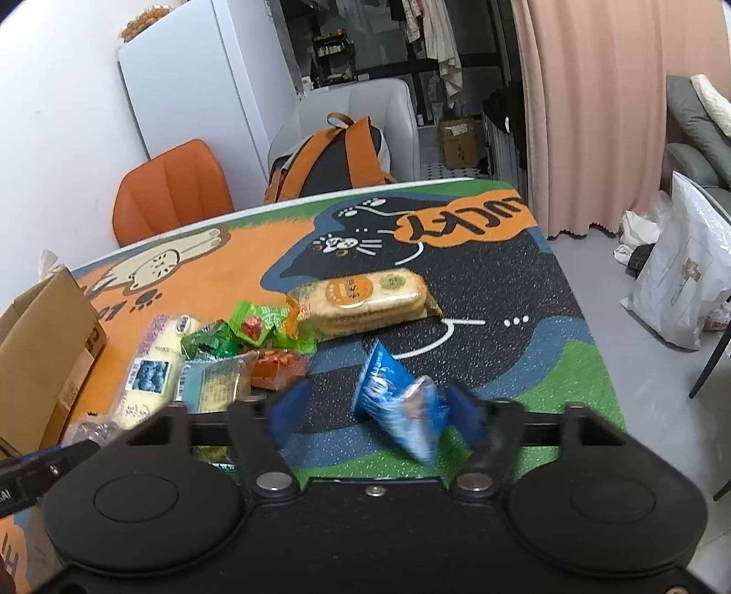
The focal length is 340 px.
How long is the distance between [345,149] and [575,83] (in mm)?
1152

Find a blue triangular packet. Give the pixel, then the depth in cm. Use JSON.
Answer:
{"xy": [401, 411], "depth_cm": 14.6}

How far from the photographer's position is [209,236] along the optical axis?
48.1cm

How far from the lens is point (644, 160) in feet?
3.928

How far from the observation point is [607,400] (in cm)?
14.7

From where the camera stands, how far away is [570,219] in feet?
4.806

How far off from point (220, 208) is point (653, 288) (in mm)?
1541

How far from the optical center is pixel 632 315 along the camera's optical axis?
104.7 centimetres

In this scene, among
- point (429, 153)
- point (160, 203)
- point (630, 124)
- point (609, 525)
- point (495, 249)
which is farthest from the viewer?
point (429, 153)

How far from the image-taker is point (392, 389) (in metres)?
0.153

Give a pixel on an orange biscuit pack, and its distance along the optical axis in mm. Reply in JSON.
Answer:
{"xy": [370, 297], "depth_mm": 221}

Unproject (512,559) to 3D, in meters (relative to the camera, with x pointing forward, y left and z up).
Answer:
(0.036, -0.020, -0.037)

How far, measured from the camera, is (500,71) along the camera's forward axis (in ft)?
7.941

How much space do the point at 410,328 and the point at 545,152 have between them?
1.428m

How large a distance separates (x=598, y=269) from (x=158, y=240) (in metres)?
1.603

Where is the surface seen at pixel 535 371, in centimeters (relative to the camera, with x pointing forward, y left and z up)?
(17.7, -9.2, -4.0)

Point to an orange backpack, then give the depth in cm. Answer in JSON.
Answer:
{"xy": [332, 155], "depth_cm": 74.7}

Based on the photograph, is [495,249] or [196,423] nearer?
[196,423]

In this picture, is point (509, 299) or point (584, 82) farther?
point (584, 82)

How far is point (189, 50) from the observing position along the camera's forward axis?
31.98 inches

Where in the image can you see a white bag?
(680, 283)
